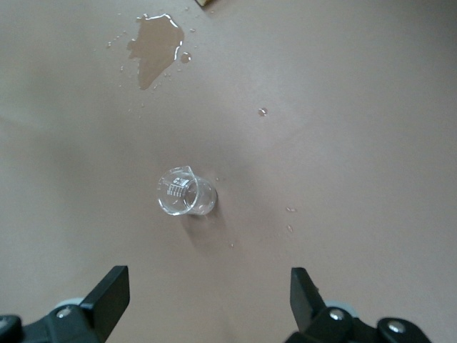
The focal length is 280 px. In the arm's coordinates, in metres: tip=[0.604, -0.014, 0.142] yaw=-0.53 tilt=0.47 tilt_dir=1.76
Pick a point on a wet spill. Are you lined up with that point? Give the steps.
Wet spill: at (157, 46)
Where the gripper would land: (263, 256)
Offset right in the picture ≈ -0.150 m
Offset up in the picture ≈ 0.305 m
Picture right, in the arm's axes = (cos(yaw), sin(yaw)) = (cos(-0.53), sin(-0.53)) = (0.863, -0.506)
Picture up, in the arm's axes = (-sin(yaw), cos(yaw)) = (0.506, 0.863)
Move = offset right × picture right + offset up × picture up = -0.150 × (0.863, -0.506) + 0.305 × (0.506, 0.863) = (0.025, 0.339) m
Target = tip + move = (0.604, -0.014) + (0.025, 0.339) = (0.629, 0.325) m
Distance to move = √(0.025² + 0.339²) = 0.340 m
Lined up (within 0.02 m)? 0.340 ≥ 0.02, so no
